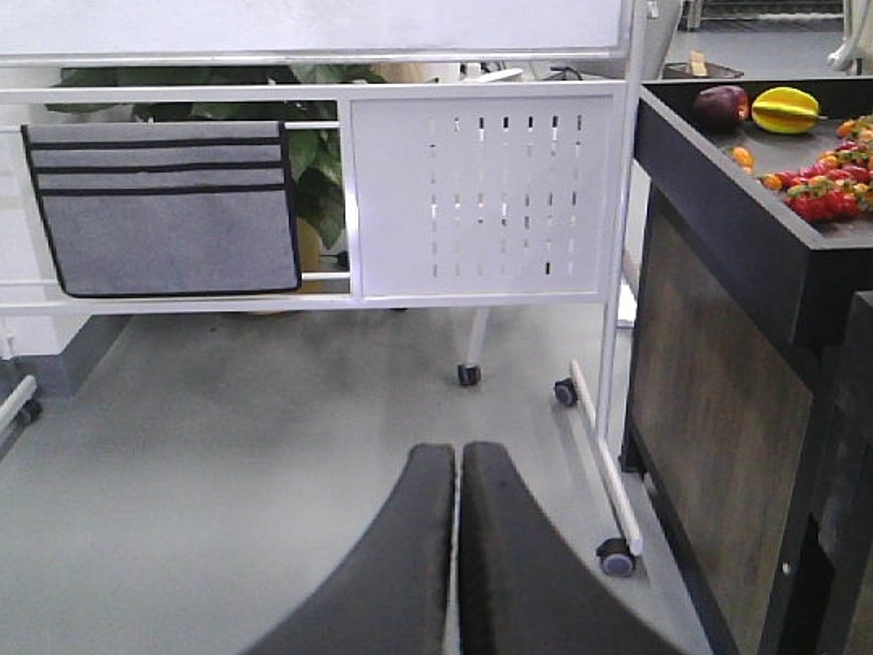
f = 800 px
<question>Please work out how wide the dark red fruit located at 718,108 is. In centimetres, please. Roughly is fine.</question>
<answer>~9 centimetres</answer>
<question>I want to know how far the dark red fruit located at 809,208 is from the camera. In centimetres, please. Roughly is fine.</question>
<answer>~92 centimetres</answer>
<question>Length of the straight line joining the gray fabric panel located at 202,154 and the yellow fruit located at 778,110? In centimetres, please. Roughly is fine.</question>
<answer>~91 centimetres</answer>
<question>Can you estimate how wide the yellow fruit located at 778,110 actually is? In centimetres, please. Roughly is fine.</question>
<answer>~10 centimetres</answer>
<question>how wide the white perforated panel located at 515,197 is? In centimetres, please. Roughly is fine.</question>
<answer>~41 centimetres</answer>
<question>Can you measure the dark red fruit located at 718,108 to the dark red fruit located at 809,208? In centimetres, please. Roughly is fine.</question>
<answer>~40 centimetres</answer>
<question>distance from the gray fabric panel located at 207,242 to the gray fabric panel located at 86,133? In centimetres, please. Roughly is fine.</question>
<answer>~25 centimetres</answer>
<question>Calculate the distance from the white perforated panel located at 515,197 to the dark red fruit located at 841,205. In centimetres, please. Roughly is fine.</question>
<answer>~51 centimetres</answer>
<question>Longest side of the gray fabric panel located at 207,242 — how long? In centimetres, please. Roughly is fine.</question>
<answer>~40 centimetres</answer>
